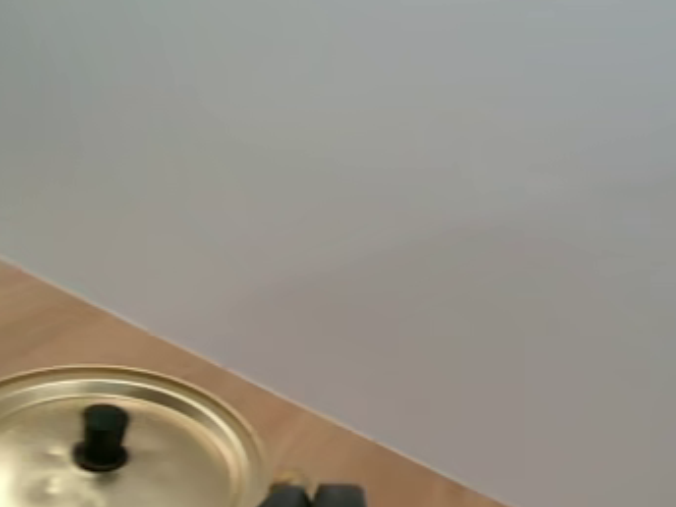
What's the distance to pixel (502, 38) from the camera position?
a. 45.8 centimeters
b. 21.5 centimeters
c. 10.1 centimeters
a

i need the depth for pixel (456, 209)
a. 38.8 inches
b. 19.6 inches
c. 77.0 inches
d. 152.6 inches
b

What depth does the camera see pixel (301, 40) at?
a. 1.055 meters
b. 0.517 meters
b

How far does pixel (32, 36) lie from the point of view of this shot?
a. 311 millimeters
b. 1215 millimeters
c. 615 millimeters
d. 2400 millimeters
c

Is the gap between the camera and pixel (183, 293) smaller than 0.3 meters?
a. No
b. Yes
a

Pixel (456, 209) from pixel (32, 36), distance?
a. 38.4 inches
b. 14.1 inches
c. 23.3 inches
b

